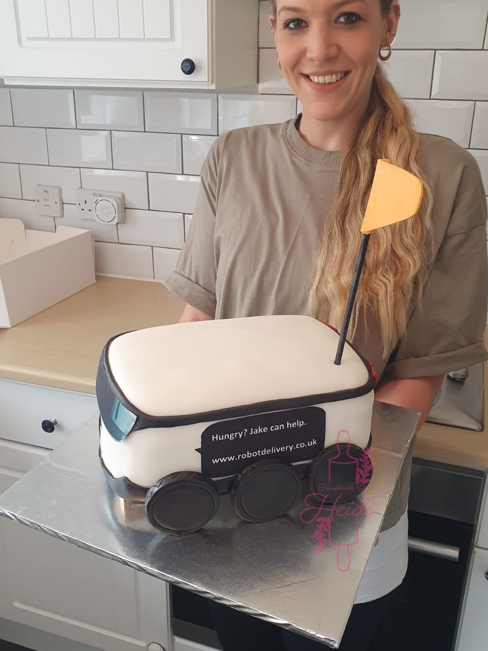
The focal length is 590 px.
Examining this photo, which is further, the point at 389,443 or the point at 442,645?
the point at 442,645

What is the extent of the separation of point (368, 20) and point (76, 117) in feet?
3.18

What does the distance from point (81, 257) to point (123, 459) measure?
110 cm

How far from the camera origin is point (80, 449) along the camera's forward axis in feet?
2.12

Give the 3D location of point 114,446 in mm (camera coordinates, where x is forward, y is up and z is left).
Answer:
(541, -111, 118)

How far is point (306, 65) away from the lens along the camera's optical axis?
2.63ft

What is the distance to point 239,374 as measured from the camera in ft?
1.78

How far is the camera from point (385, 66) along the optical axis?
4.04 ft

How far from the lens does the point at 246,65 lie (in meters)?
1.25

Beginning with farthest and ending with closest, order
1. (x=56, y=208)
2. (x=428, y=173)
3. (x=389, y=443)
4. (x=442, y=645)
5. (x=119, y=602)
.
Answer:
(x=56, y=208)
(x=119, y=602)
(x=442, y=645)
(x=428, y=173)
(x=389, y=443)

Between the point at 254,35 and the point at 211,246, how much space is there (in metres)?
0.58

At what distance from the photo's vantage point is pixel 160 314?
1418 millimetres

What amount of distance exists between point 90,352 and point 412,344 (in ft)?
2.16

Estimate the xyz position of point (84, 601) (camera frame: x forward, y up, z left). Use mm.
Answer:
(1327, -613, 355)

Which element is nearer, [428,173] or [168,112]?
[428,173]

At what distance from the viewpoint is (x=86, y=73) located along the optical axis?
114cm

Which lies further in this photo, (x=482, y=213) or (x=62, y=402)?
(x=62, y=402)

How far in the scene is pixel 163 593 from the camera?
1.23 metres

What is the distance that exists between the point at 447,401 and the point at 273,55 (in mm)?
836

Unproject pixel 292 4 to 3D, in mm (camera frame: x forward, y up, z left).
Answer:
(780, 432, -65)

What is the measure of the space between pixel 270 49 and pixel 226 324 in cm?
91

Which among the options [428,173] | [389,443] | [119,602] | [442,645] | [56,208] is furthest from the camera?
[56,208]

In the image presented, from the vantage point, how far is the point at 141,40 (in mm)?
1075
